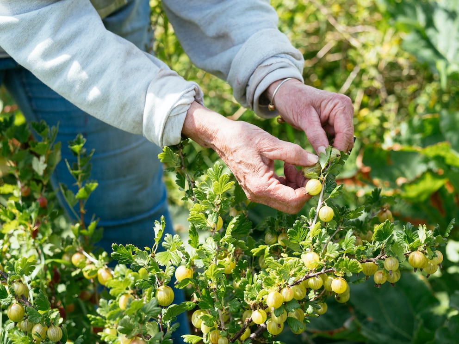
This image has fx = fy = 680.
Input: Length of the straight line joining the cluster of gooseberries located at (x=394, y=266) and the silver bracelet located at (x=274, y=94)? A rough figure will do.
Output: Straight line: 34 centimeters.
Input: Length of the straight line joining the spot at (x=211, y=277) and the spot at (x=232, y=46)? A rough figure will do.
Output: Straight line: 44 centimeters.
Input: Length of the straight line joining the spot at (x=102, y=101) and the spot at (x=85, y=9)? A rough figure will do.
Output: Straight line: 13 centimeters.
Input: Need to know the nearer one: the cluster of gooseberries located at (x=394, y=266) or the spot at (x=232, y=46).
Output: The cluster of gooseberries located at (x=394, y=266) is nearer.
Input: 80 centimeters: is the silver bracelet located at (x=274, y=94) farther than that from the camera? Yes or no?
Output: Yes
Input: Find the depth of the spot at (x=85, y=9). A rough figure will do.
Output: The depth is 95 centimeters.
